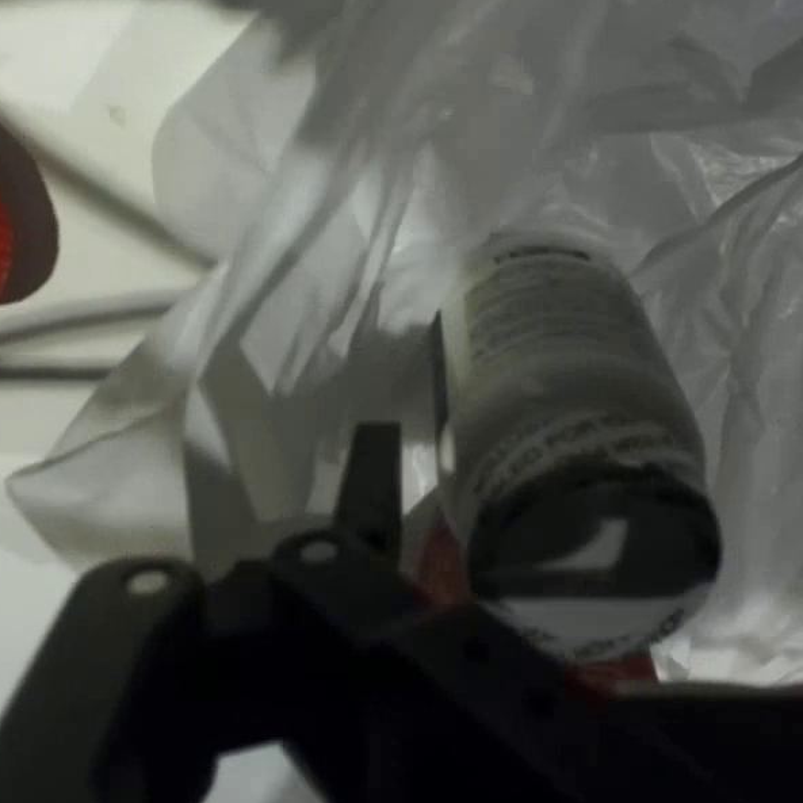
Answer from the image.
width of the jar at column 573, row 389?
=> 40mm
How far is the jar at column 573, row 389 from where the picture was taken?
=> 157mm
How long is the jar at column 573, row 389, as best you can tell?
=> 77mm
